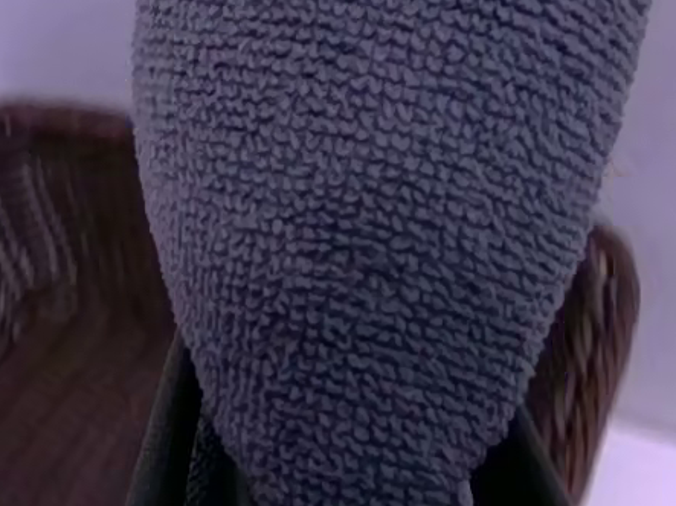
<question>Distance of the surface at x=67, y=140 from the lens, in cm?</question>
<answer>Approximately 41.6 centimetres.</answer>
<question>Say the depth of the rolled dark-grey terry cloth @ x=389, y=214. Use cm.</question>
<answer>Approximately 7.8 centimetres.</answer>
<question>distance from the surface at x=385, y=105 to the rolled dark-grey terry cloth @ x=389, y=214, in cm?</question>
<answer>Approximately 0.8 centimetres.</answer>
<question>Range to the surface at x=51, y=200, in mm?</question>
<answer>Approximately 438 millimetres.</answer>
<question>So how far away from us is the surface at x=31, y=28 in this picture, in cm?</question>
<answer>Approximately 40.2 centimetres.</answer>
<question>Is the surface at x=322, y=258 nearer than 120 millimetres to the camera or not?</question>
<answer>Yes.</answer>
